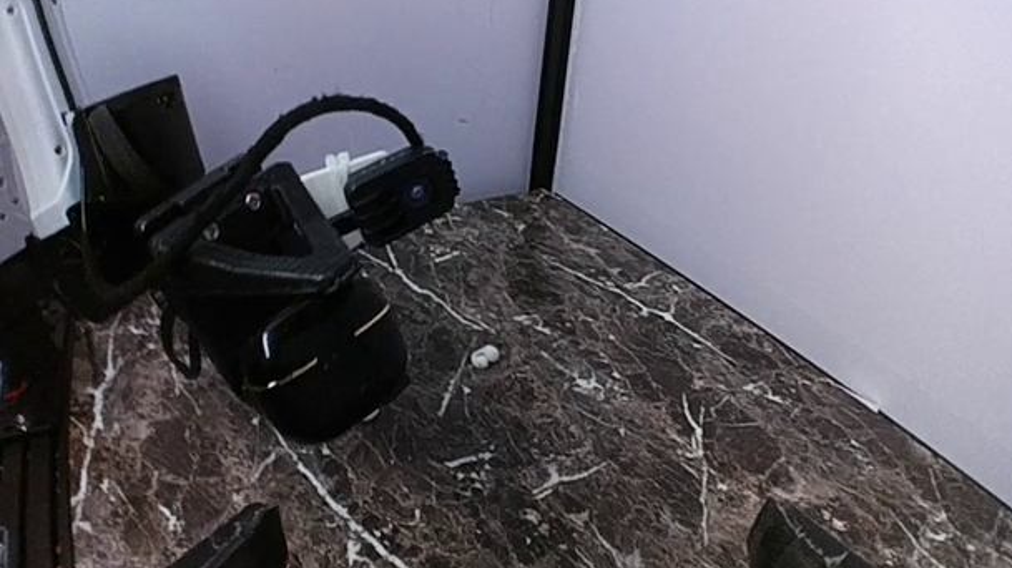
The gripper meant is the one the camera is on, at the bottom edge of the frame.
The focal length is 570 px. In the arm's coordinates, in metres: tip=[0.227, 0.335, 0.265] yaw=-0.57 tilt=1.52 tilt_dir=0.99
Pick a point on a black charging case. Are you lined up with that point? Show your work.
Black charging case: pixel (324, 341)
Going straight down, the gripper lands: below the picture
Error right in the picture ≈ -0.055 m
Error up in the picture ≈ 0.071 m
Picture right, in the arm's axes = (cos(yaw), sin(yaw)) = (cos(-0.57), sin(-0.57)) = (0.842, -0.540)
Picture up, in the arm's axes = (-sin(yaw), cos(yaw)) = (0.540, 0.842)
Move = error right · picture right + error up · picture up = -0.055 · (0.842, -0.540) + 0.071 · (0.540, 0.842) = (-0.008, 0.089) m
Goal = tip + move = (0.227, 0.335) + (-0.008, 0.089) = (0.219, 0.424) m
Length of the move = √((-0.008)² + 0.089²) = 0.089 m
Lined up (within 0.02 m)? 0.089 ≥ 0.02, so no
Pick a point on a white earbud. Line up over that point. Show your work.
White earbud: pixel (486, 356)
Going straight down, the gripper lands: below the picture
Error right in the picture ≈ -0.001 m
Error up in the picture ≈ 0.364 m
Picture right, in the arm's axes = (cos(yaw), sin(yaw)) = (cos(-0.57), sin(-0.57)) = (0.842, -0.540)
Picture up, in the arm's axes = (-sin(yaw), cos(yaw)) = (0.540, 0.842)
Move = error right · picture right + error up · picture up = -0.001 · (0.842, -0.540) + 0.364 · (0.540, 0.842) = (0.196, 0.307) m
Goal = tip + move = (0.227, 0.335) + (0.196, 0.307) = (0.423, 0.642) m
Length of the move = √(0.196² + 0.307²) = 0.364 m
Already lined up (within 0.02 m)? 0.364 ≥ 0.02, so no
